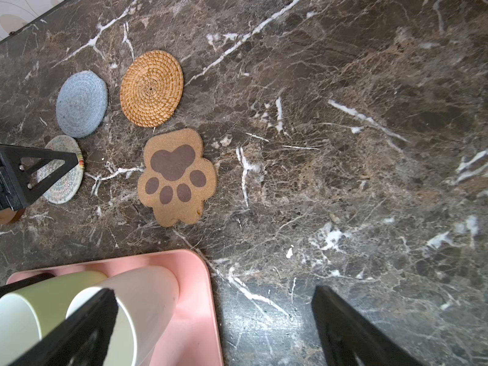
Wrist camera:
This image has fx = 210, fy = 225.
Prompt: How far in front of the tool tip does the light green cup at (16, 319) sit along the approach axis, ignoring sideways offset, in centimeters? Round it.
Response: 8

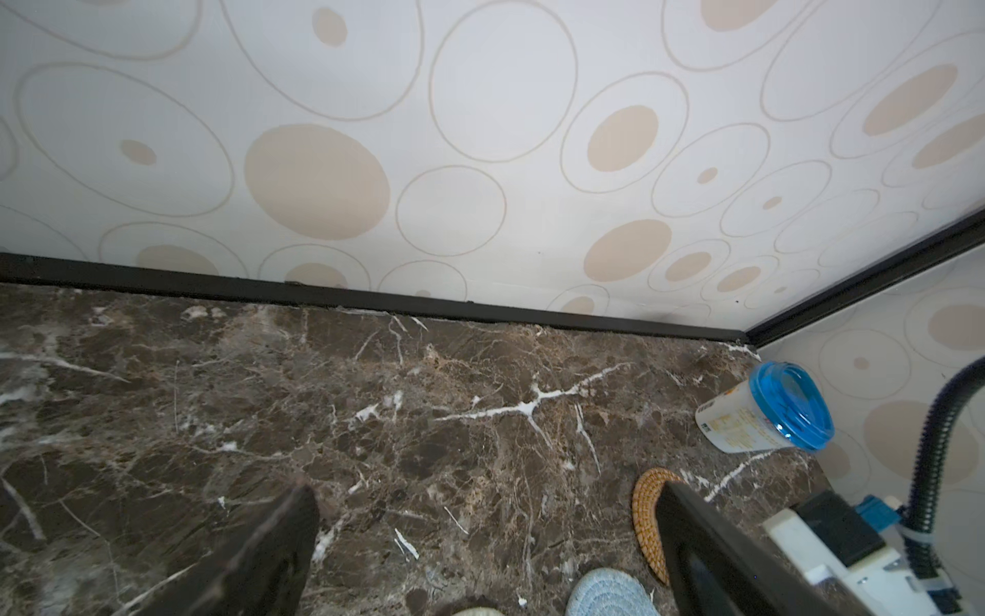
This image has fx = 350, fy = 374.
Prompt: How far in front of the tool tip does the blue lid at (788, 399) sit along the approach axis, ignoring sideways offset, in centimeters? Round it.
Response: 23

